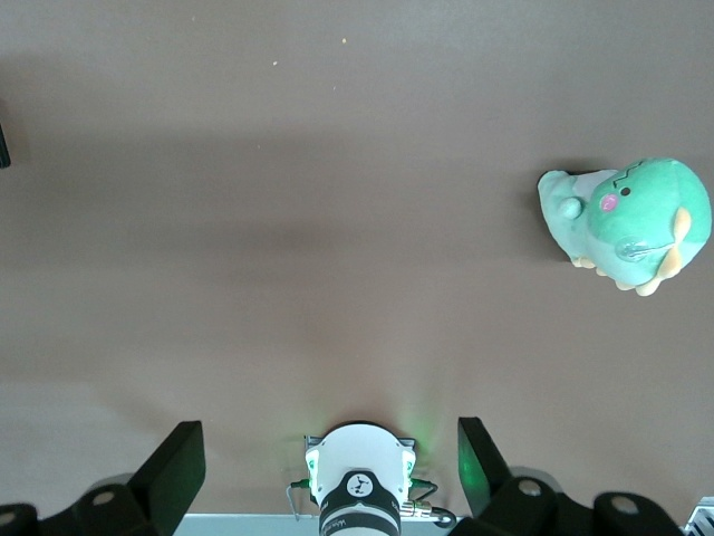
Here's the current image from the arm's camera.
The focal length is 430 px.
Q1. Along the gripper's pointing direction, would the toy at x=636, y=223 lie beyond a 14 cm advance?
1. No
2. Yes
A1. 2. Yes

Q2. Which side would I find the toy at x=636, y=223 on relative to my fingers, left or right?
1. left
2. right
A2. 2. right

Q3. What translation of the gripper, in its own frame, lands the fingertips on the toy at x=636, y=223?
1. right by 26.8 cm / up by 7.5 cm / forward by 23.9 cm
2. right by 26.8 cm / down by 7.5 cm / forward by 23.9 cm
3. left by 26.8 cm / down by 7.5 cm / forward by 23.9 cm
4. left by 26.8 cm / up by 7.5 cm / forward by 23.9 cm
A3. 1. right by 26.8 cm / up by 7.5 cm / forward by 23.9 cm

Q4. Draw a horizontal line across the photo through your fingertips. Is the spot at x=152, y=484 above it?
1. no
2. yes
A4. 1. no

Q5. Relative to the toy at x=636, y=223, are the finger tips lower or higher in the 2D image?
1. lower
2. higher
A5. 1. lower

